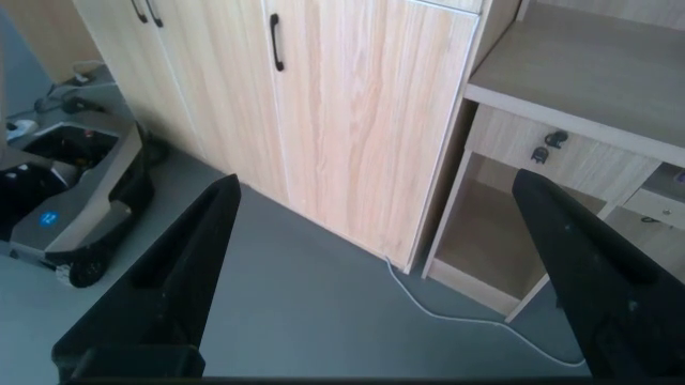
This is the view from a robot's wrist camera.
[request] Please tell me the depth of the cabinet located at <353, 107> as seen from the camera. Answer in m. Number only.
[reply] 0.768
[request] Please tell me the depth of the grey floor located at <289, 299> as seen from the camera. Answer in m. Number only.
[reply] 1.050
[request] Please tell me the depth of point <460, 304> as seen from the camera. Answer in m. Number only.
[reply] 1.054
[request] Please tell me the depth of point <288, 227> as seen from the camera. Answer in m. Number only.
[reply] 1.206
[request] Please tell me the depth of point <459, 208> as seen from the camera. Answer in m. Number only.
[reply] 1.034
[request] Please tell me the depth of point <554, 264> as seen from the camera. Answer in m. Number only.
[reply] 0.105
